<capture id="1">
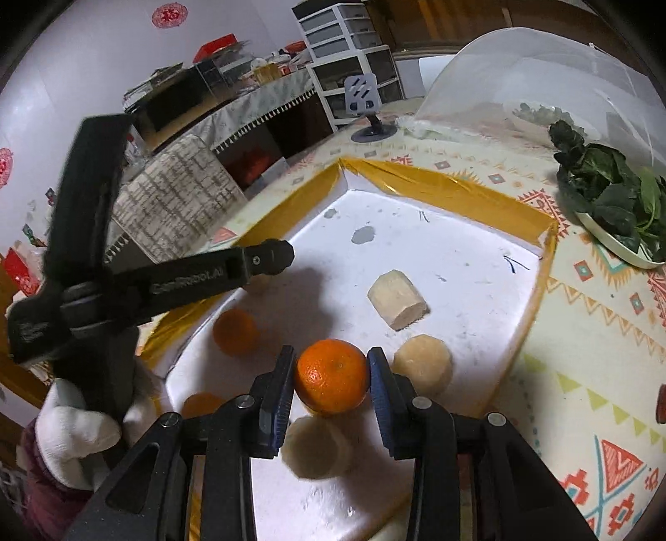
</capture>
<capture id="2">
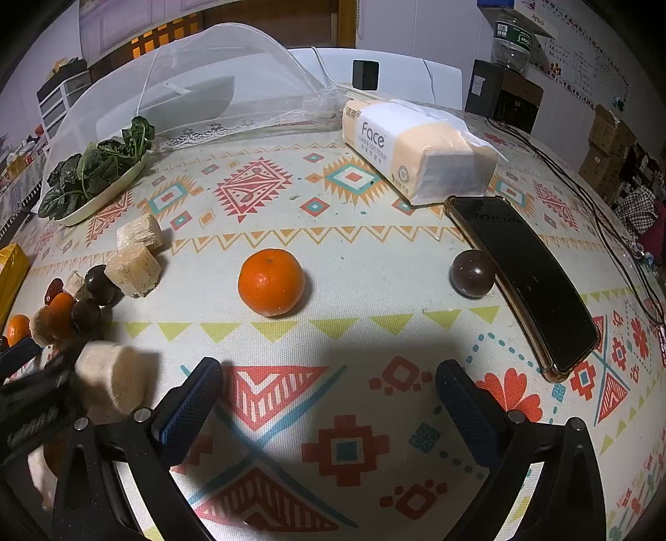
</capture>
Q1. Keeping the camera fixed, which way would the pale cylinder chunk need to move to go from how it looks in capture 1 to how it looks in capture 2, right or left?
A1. left

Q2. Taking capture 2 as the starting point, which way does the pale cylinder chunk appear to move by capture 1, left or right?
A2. right

